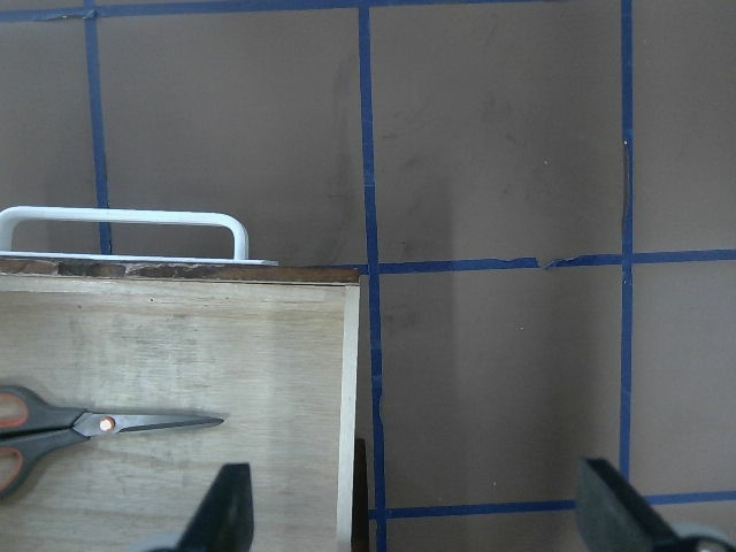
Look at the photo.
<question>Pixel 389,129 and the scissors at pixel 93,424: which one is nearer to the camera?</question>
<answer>the scissors at pixel 93,424</answer>
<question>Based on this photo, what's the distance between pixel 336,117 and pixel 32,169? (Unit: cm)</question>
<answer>approximately 27.9 centimetres</answer>
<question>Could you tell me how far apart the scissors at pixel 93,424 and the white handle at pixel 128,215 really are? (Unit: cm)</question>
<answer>approximately 14.8 centimetres</answer>
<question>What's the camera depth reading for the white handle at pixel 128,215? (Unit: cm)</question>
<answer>approximately 34.4 centimetres</answer>
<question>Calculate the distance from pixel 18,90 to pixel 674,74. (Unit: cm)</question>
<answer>approximately 59.3 centimetres</answer>
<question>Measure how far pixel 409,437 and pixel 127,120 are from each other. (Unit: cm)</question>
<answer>approximately 39.3 centimetres</answer>
